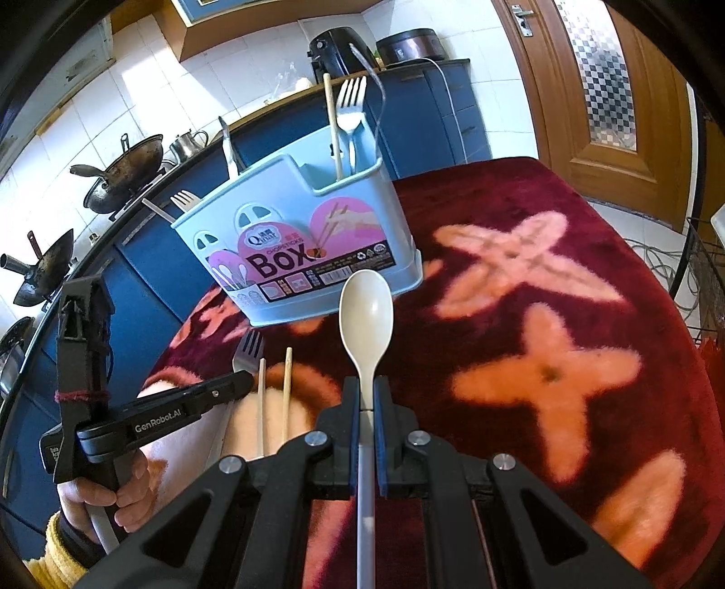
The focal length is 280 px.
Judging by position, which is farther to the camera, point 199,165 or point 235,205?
point 199,165

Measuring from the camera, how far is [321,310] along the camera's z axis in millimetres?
250

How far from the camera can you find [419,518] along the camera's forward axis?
102 mm

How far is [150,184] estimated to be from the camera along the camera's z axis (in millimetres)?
622

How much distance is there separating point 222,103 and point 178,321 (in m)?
0.942

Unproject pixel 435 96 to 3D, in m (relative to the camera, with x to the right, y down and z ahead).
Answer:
(0.302, -0.922, 0.876)

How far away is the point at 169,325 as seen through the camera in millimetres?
604

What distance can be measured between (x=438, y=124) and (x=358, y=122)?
1068mm

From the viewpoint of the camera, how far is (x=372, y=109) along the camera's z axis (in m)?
0.750

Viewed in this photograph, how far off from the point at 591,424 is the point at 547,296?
0.308ft

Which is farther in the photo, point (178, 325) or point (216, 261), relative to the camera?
point (178, 325)

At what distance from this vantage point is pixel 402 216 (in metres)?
0.215

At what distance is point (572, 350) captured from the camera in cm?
12.3

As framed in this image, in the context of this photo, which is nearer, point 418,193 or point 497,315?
point 497,315

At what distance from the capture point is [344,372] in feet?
0.601

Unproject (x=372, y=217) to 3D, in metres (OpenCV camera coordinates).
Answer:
(0.006, -0.068, 0.187)

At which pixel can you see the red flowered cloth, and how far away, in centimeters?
(567, 290), 15.4 centimeters

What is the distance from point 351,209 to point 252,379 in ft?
0.505
